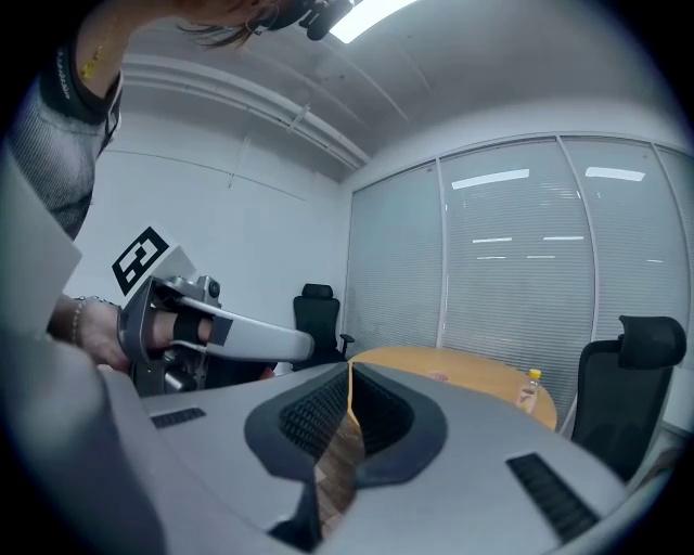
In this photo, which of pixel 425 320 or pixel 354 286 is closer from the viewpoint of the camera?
pixel 425 320

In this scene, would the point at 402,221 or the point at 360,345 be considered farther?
the point at 360,345

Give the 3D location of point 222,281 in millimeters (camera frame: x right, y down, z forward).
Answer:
(-1186, 1, 1309)

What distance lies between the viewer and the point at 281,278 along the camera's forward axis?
5.480 feet

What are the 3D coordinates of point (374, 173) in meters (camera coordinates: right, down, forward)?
(0.295, -1.275, 1.733)

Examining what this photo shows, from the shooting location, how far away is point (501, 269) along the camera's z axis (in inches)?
34.51

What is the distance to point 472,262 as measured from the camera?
3.366ft

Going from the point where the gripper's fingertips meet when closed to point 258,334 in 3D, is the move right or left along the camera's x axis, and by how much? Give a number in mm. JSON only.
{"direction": "left", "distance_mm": 56}

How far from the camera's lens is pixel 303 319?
1.705m

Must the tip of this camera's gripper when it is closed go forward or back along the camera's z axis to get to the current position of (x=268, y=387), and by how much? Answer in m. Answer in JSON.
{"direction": "back", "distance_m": 0.042}

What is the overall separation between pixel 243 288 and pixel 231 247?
0.414 meters

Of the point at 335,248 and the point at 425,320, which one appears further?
the point at 335,248

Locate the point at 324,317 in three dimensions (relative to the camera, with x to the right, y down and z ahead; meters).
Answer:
(-0.279, 0.402, 1.793)

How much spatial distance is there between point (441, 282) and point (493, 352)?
0.642 m

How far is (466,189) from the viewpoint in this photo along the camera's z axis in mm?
1045

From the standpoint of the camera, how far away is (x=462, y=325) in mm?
1040

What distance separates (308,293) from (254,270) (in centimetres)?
62.5

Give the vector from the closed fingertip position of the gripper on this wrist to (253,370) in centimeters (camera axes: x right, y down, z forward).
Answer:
(-7.6, 2.4, 1.3)

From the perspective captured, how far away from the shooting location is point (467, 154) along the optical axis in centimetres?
101.0

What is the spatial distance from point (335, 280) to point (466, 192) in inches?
64.49

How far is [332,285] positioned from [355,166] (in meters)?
1.602

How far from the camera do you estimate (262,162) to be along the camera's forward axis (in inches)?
57.52

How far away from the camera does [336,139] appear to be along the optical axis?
1491mm

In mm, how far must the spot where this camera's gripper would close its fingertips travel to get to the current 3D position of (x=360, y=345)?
1720

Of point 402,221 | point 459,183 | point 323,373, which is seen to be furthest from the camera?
point 402,221

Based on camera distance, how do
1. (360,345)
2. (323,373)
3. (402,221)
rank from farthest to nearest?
(360,345) > (402,221) > (323,373)

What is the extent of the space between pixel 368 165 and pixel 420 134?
0.721 metres
